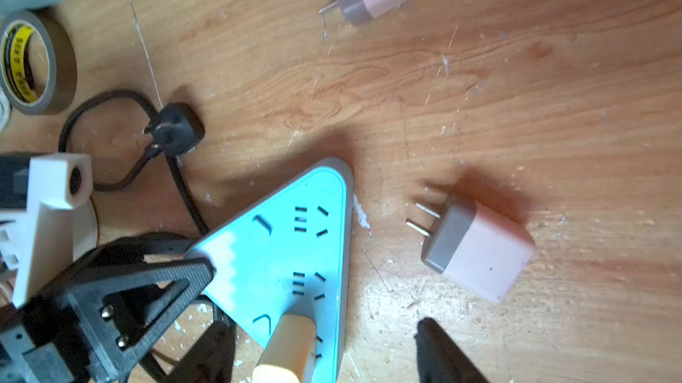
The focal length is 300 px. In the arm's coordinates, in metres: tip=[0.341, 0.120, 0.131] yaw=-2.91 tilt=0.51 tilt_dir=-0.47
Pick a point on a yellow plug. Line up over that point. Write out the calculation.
Yellow plug: at (283, 372)
Spot straight below the gripper: (393, 221)
Error right in the picture ≈ -0.043 m
Error up in the picture ≈ -0.062 m
Picture right, in the arm's axes = (cos(yaw), sin(yaw)) = (cos(-2.91), sin(-2.91)) = (-0.973, -0.230)
Picture up, in the arm's axes = (-sin(yaw), cos(yaw)) = (0.230, -0.973)
Move = error right × picture right + error up × picture up = -0.043 × (-0.973, -0.230) + (-0.062) × (0.230, -0.973) = (0.028, 0.070) m
Target = tip + move = (0.341, 0.120) + (0.028, 0.070) = (0.369, 0.190) m
Distance to move = √(0.028² + 0.070²) = 0.075 m
Lined up before moving (within 0.02 m)? 0.075 ≥ 0.02, so no
